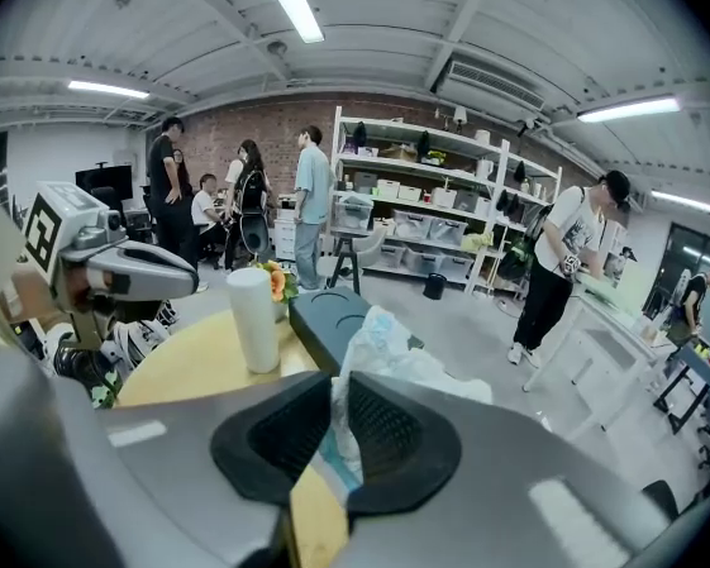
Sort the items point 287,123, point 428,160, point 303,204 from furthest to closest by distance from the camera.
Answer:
point 287,123
point 428,160
point 303,204

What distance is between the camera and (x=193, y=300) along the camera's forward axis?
5.203 feet

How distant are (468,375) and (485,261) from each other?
188.8cm

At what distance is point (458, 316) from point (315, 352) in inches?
79.39

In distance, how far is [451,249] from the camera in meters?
2.446

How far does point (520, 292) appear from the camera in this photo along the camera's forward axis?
239.2cm

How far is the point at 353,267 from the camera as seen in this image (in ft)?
4.351

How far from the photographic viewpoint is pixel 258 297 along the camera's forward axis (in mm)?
235

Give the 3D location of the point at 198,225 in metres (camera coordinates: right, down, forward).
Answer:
(-1.859, -0.685, 1.795)

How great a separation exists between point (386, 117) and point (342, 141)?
2.464 feet

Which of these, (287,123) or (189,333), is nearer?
(189,333)

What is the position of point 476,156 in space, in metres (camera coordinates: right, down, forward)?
(1.706, -1.742, 2.096)

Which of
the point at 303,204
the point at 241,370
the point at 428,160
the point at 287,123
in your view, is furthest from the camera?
the point at 287,123

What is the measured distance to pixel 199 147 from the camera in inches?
94.21

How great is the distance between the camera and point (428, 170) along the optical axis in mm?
1879

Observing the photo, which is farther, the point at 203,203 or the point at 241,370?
the point at 203,203

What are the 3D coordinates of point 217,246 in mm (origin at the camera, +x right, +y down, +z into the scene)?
(-1991, -542, 2338)

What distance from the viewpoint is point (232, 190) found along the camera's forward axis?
1619 mm

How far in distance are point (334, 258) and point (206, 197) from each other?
1814 mm

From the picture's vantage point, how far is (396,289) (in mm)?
2305

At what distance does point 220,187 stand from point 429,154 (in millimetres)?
3346

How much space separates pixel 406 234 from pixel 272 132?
8.453ft
